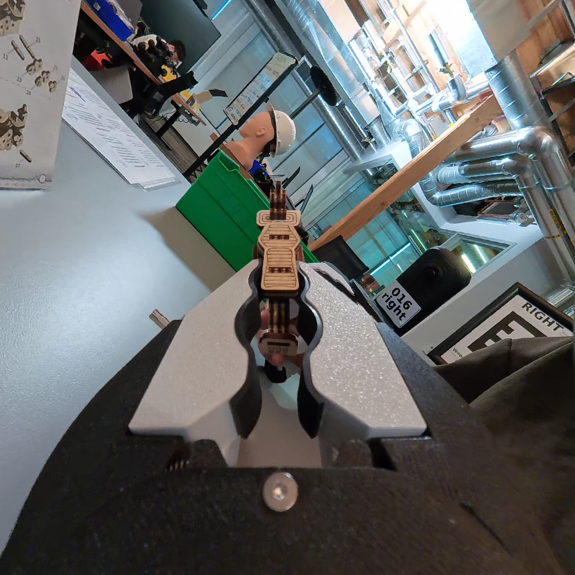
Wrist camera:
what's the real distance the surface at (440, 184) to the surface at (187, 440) 4730 mm
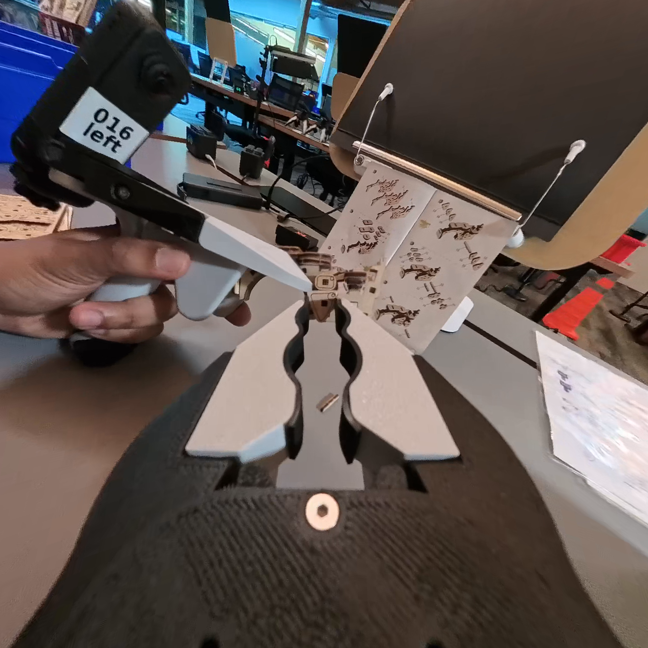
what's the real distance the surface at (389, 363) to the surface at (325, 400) 138 mm
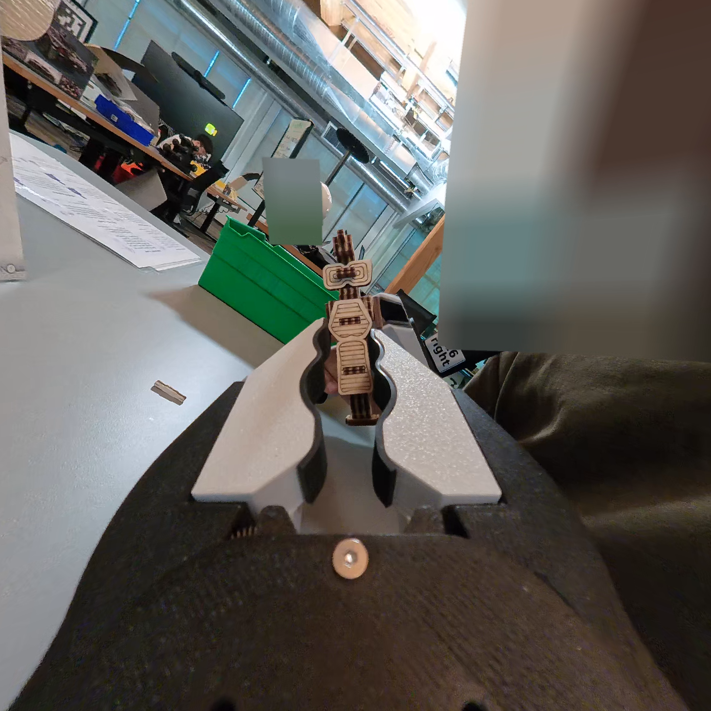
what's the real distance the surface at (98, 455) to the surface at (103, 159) 3374 mm
